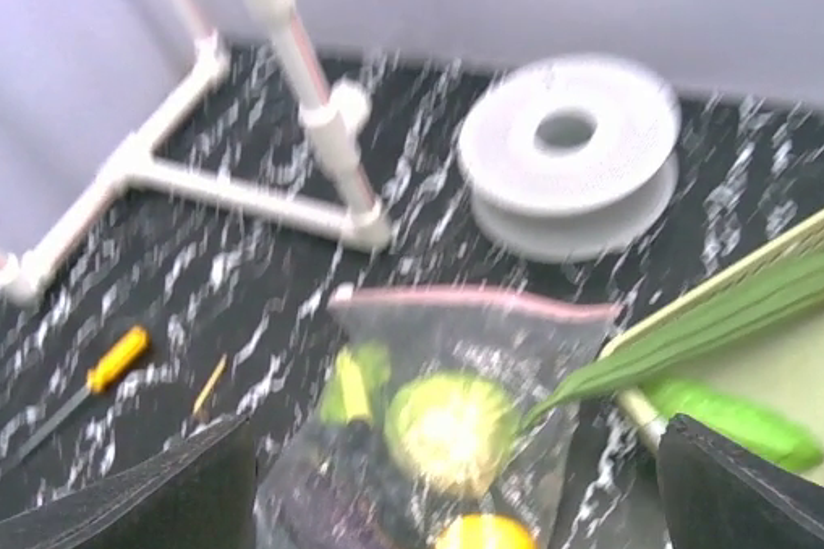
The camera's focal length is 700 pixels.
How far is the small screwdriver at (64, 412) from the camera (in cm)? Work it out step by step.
Physical size ~ 18.1 cm
Opposite edges: (6, 471), (146, 332)
Size in the image = sqrt((146 - 6)**2 + (471 - 332)**2) = 197 px
Distance from the camera = focal length * physical size / size in the image = 700 * 18.1 / 197 = 64.3 cm
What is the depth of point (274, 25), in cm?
48.9
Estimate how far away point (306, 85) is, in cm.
53.4
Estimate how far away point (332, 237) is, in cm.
72.6
